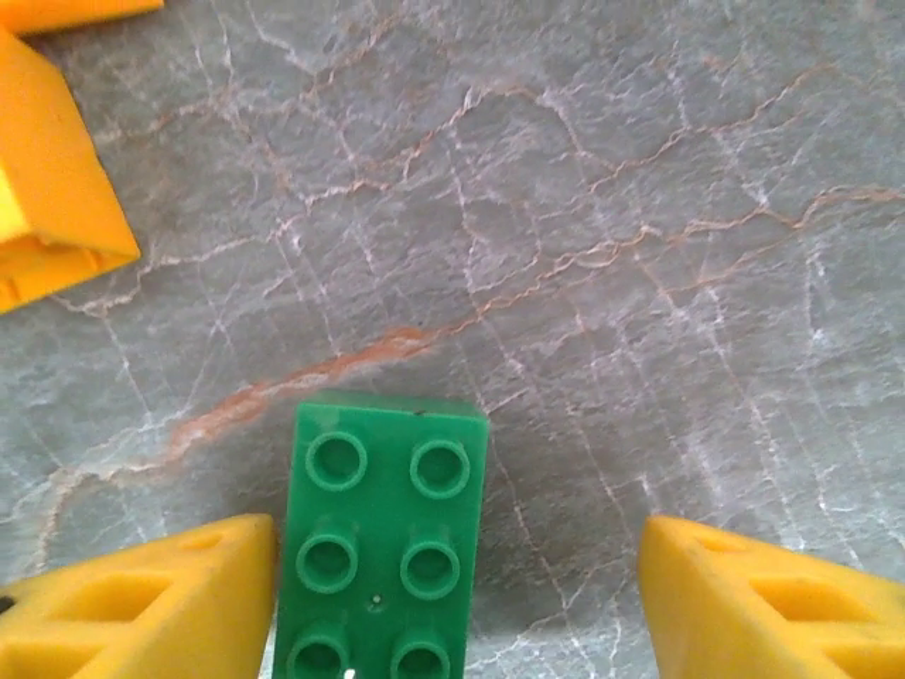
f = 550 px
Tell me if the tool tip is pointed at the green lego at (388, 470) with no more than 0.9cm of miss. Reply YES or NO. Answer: NO
